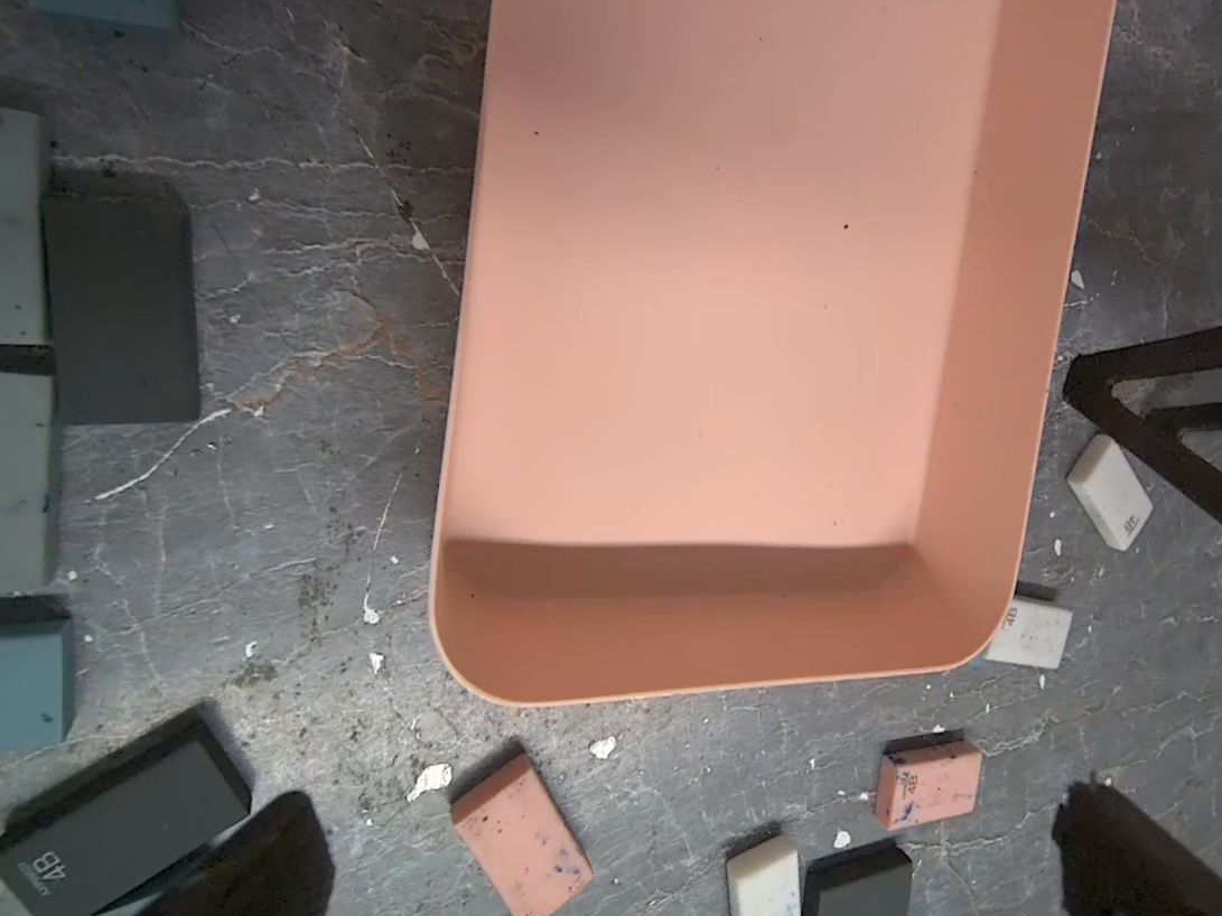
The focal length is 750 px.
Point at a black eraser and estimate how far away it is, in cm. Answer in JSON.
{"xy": [98, 834], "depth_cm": 17.1}
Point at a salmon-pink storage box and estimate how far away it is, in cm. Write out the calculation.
Location: (807, 0)
Opposite edges: (474, 201), (1068, 264)
Size in pixels = sqrt((1068 - 474)**2 + (264 - 201)**2) = 597 px
True size ~ 17.7 cm
Depth = focal length * true size / size in pixels = 750 * 17.7 / 597 = 22.2 cm
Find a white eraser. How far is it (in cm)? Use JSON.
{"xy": [1106, 485], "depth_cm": 31.6}
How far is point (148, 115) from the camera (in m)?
0.165
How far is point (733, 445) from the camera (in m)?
0.236
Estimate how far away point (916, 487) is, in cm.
27.0
